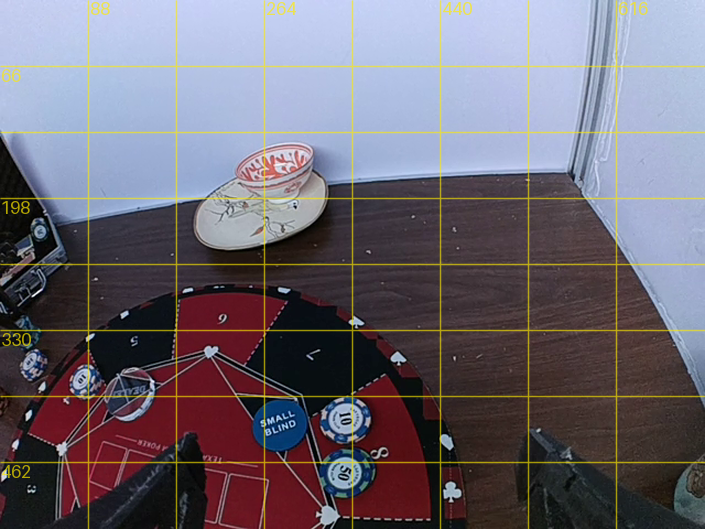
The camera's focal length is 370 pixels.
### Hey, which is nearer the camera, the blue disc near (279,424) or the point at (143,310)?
The blue disc near (279,424).

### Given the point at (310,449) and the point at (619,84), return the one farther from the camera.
I'd go with the point at (619,84).

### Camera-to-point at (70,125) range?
About 49.6 centimeters.

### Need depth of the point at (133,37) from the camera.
It's roughly 41.4 centimeters from the lens.

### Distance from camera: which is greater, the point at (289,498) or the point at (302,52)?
That's the point at (302,52).

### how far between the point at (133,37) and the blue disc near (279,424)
Looks like 55.4 centimeters.

